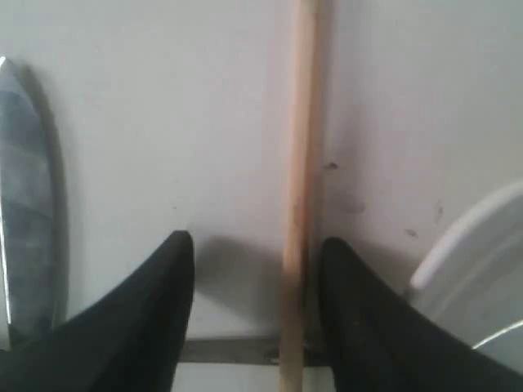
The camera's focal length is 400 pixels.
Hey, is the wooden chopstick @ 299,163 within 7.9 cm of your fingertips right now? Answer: yes
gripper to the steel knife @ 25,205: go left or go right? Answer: Should be left.
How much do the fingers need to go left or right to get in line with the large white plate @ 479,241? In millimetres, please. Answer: That's 63 mm to the right.
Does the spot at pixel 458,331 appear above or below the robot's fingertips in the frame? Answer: In the frame, the spot at pixel 458,331 is below the robot's fingertips.
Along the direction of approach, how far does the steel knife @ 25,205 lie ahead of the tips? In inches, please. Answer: Roughly 0.5 in.
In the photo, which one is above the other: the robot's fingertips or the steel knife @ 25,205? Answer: The steel knife @ 25,205 appears above the robot's fingertips in the photo.
